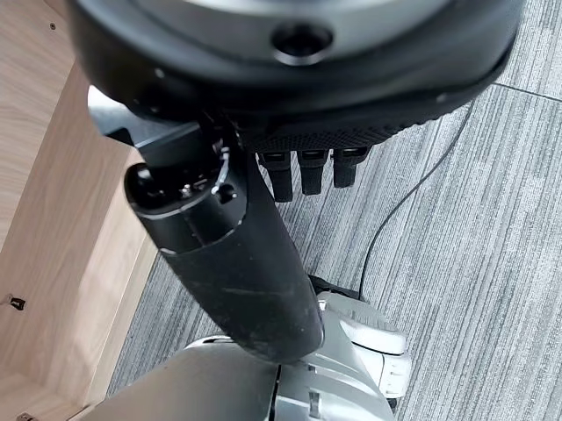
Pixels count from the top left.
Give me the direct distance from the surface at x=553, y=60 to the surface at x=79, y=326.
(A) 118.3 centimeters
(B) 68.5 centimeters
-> (A)
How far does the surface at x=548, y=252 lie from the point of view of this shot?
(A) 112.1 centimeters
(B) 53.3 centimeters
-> (B)
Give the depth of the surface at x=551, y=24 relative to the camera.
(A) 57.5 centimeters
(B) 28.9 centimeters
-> (A)
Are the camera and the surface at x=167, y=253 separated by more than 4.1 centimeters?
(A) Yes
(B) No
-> (A)
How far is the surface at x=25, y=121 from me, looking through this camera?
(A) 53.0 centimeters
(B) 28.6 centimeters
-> (A)
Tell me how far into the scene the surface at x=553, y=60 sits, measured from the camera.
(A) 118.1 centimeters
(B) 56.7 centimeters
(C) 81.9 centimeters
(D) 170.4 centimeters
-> (B)
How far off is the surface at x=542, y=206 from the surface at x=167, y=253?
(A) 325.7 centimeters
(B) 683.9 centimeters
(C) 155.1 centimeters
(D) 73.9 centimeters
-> (D)
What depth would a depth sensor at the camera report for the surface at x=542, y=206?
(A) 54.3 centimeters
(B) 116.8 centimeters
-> (A)
